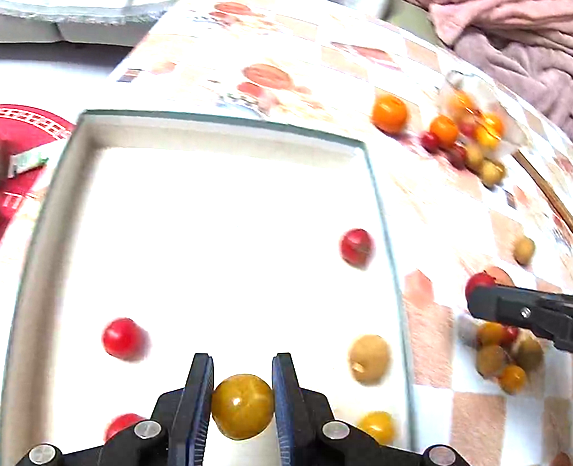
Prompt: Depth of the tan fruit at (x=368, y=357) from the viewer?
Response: I'd estimate 7.2 inches.

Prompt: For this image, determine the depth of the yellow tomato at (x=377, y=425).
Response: About 6.6 inches.

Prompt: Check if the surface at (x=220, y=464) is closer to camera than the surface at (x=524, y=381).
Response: Yes.

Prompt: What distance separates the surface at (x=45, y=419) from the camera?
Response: 5.2 inches or so.

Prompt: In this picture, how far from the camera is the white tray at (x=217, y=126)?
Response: I'd say 9.3 inches.

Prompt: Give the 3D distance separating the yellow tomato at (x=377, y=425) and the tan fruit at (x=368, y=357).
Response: Around 1.5 inches, point to point.

